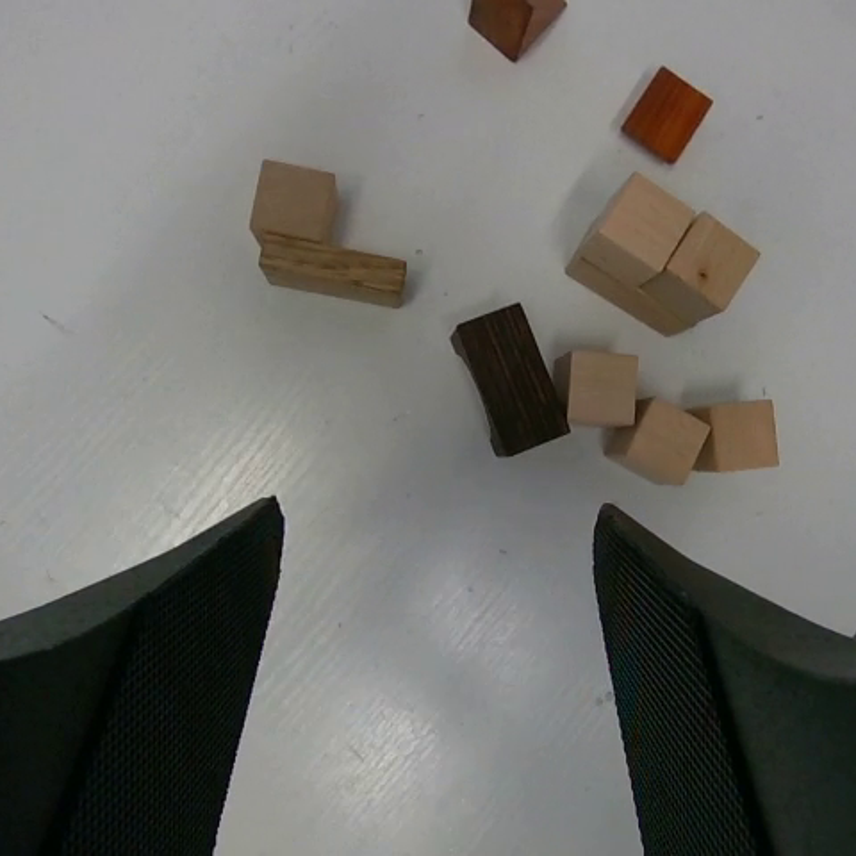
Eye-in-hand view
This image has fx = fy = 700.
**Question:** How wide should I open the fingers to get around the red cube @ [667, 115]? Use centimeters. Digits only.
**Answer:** 3.1

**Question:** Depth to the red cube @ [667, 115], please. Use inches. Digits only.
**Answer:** 12.6

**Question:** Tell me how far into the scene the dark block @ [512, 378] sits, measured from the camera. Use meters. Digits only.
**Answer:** 0.294

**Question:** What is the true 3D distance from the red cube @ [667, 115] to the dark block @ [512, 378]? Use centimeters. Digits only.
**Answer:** 14.6

